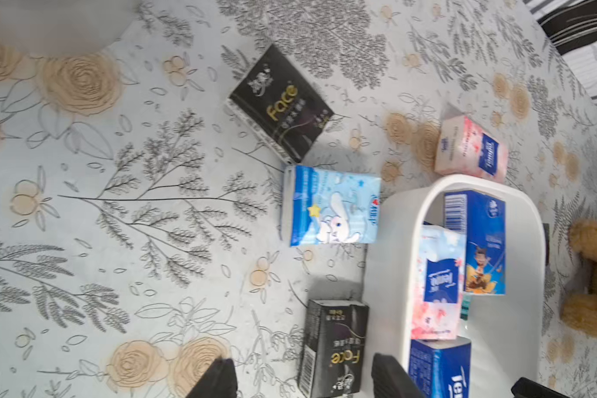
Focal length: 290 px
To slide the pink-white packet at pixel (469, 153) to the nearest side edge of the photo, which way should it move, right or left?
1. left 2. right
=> 2.
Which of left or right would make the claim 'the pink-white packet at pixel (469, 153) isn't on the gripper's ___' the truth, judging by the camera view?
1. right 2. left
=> 2.
